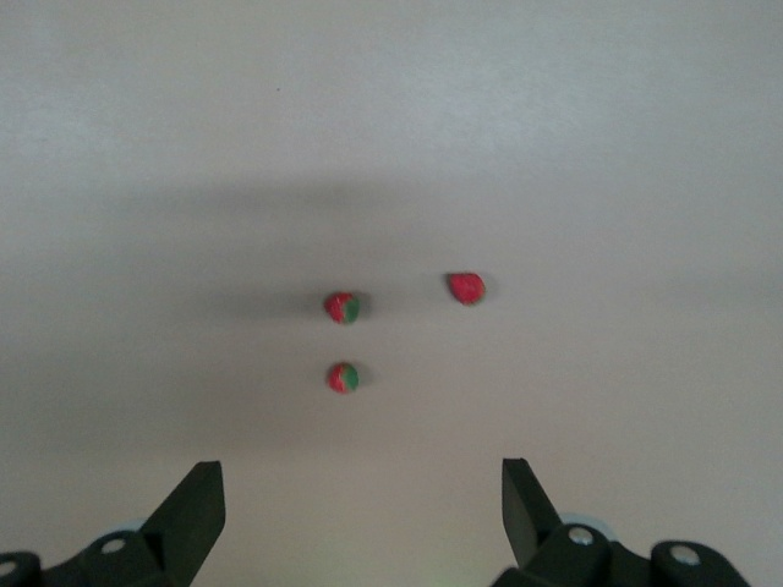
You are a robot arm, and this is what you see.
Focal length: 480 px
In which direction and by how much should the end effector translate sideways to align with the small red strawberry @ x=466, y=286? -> Right: 8.4 centimeters
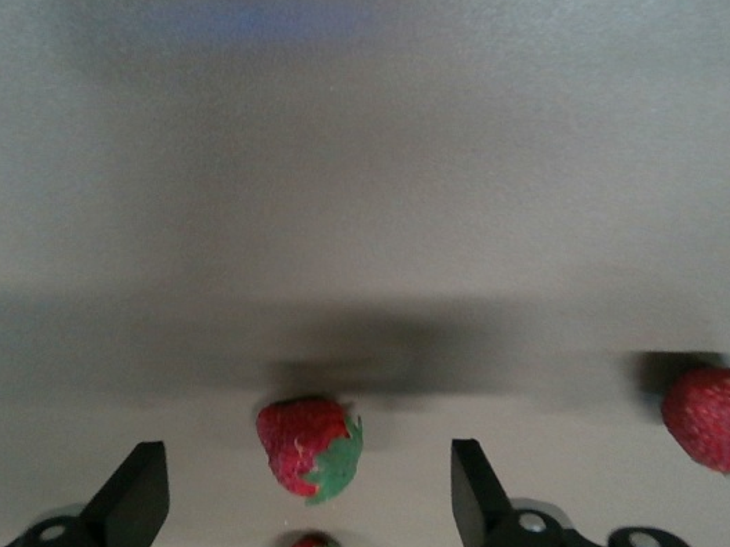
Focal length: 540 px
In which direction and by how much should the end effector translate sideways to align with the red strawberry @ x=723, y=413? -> Right: 12.1 centimeters
